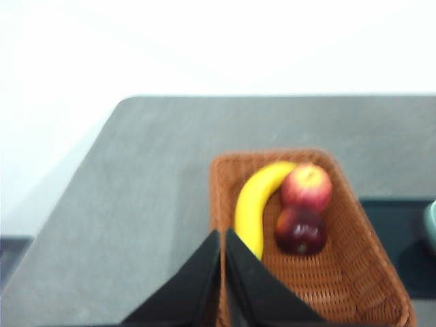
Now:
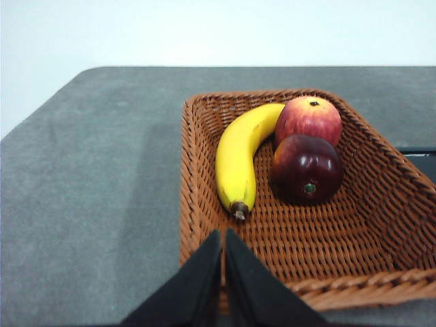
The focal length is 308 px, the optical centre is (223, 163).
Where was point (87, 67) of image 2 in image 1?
[125, 96]
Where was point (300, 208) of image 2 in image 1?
[296, 257]
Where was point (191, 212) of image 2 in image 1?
hidden
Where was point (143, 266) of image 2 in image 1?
hidden
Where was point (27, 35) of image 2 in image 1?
[75, 70]
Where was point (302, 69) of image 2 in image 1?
[314, 98]
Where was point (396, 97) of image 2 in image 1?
[393, 136]
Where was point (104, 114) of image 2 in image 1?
[145, 153]
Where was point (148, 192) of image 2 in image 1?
[185, 235]
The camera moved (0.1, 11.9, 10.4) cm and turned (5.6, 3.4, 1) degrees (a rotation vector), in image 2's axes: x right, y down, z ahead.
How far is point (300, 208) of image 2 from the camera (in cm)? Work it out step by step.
In image 1: (296, 257)
Lens distortion: small
Without the rotation = (296, 257) rotated by (-5.6, -3.4, -1) degrees = (281, 288)
Parallax in y = 288 - 208 = 80 px
Pixels from centre = 288 - 163 = 125 px
Depth = (focal length * move down - pixels from centre * move ahead) / parallax = (308 * 11.9 - 125 * 10.4) / 80 = (3665.2 - 1300) / 80 = 2365.2 / 80 = 29.6 cm
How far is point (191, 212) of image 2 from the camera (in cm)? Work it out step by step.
In image 1: hidden, so can't triangulate
Depth by eye ≈ 20.6 cm
